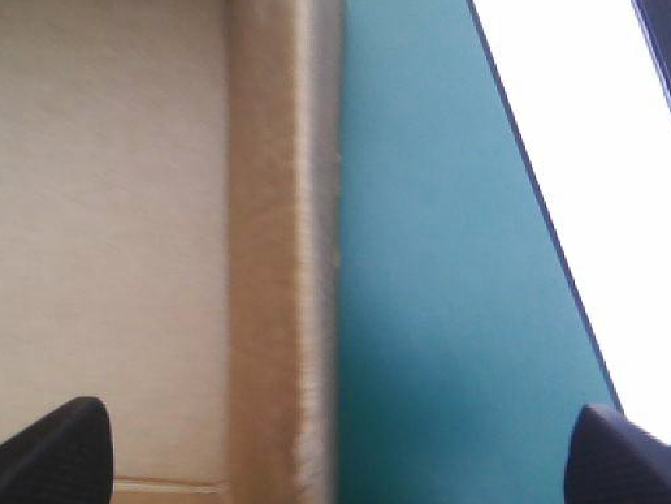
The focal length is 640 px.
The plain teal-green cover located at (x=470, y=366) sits 120 millimeters from the gripper's fingertips.
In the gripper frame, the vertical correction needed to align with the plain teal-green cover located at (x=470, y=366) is 39 millimeters down.
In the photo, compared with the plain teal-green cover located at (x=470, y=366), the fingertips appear lower.
